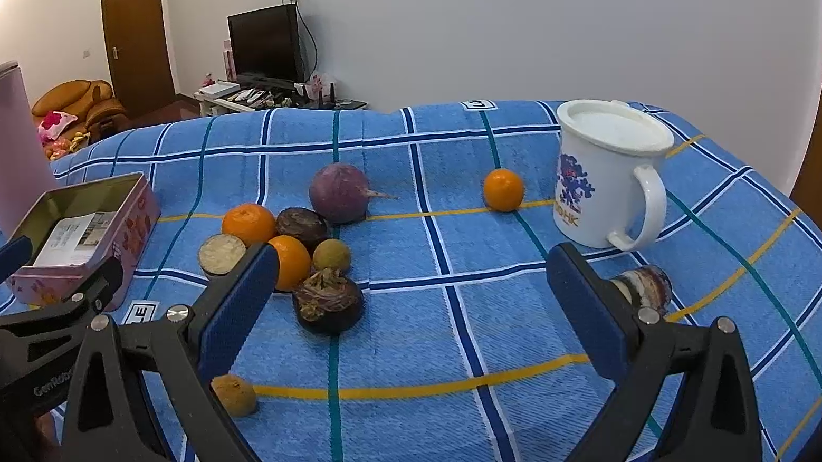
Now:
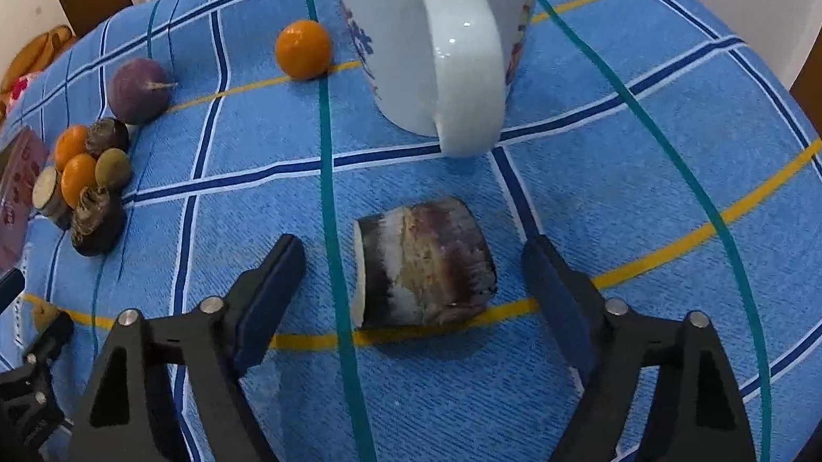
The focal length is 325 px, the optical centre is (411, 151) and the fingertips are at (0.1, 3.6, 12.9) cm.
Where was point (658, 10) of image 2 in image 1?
[702, 162]
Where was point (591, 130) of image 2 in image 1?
[677, 236]
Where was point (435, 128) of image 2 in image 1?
[606, 241]
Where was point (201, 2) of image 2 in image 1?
[399, 132]
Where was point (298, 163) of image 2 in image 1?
[533, 264]
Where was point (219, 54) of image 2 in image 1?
[417, 180]
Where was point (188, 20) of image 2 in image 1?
[386, 144]
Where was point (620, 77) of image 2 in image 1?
[686, 205]
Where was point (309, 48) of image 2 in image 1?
[516, 191]
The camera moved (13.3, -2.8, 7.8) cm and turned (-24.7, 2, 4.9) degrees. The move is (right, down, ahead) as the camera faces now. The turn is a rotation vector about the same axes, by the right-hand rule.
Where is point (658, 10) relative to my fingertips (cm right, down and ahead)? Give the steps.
Match in image 1: (702, 162)
Lens distortion: too large to triangulate
Depth by eye ≈ 13.8 cm
Right of the camera ≈ 14.7 cm
Down from the camera ≈ -8.4 cm
Offset = (right, down, depth) − fingertips = (14.7, -8.4, 13.8) − (0.1, 3.6, 12.9) = (14.6, -12.0, 0.9) cm
Is that point where the fingertips would close? no
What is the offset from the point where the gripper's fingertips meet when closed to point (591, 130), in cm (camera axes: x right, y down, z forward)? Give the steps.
Match in image 1: (677, 236)
Lens distortion: too large to triangulate
Depth by eye ≈ 13.4 cm
Right of the camera ≈ 8.3 cm
Down from the camera ≈ -1.0 cm
Offset = (right, down, depth) − fingertips = (8.3, -1.0, 13.4) − (0.1, 3.6, 12.9) = (8.2, -4.6, 0.5) cm
Is that point where the fingertips would close? no
